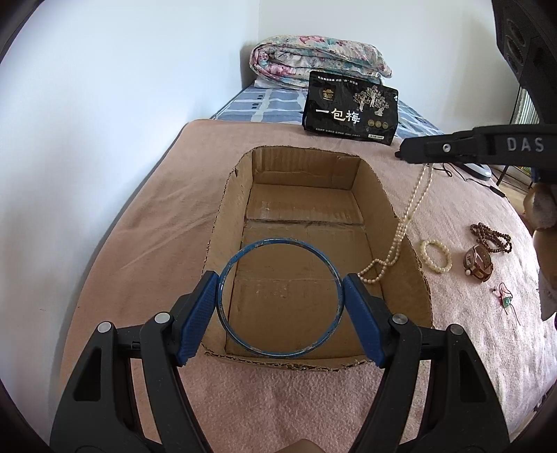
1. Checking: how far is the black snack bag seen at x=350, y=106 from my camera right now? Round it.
Roughly 43 centimetres.
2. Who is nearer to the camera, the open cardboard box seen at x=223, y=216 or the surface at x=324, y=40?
The open cardboard box seen at x=223, y=216.
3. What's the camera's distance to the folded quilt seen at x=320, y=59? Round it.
Roughly 84 centimetres.
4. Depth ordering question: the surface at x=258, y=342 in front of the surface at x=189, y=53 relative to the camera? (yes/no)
Yes.
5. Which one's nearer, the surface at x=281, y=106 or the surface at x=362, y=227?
The surface at x=362, y=227.
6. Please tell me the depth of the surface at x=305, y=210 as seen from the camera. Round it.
Roughly 28 centimetres.
